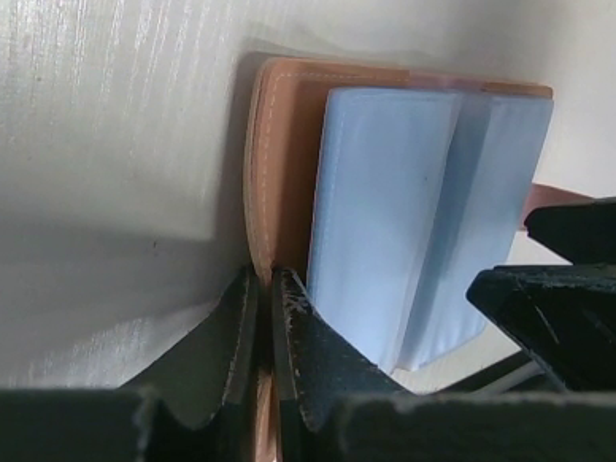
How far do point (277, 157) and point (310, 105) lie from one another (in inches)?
0.55

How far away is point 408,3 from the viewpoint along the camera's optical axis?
158 mm

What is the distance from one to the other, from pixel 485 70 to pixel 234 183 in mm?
106

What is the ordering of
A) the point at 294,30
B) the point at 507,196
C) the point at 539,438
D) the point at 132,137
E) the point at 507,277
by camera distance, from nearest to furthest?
the point at 539,438
the point at 132,137
the point at 294,30
the point at 507,277
the point at 507,196

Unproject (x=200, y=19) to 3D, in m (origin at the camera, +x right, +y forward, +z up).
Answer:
(-0.020, 0.113, 0.039)

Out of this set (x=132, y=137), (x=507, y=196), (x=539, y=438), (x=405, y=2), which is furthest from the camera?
(x=507, y=196)

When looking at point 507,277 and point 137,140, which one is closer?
point 137,140

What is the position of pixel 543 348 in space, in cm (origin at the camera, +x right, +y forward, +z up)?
(6.8, 18.6, -3.4)

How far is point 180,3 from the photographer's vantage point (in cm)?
10.9

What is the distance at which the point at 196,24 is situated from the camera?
0.113 m

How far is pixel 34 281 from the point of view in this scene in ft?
0.355

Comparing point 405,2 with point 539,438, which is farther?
point 405,2

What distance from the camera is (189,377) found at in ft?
0.267

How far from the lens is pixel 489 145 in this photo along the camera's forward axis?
0.189 m

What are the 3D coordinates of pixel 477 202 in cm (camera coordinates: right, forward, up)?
(5.2, 19.5, 0.9)

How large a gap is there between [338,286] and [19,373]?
0.075 metres

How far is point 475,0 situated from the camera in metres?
0.181

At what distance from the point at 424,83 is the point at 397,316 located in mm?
68

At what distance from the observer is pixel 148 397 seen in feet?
0.111

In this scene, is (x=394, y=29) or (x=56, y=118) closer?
(x=56, y=118)

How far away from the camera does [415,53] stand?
168mm

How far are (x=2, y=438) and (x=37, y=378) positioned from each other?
0.094 m

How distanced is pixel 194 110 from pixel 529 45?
14.5 centimetres
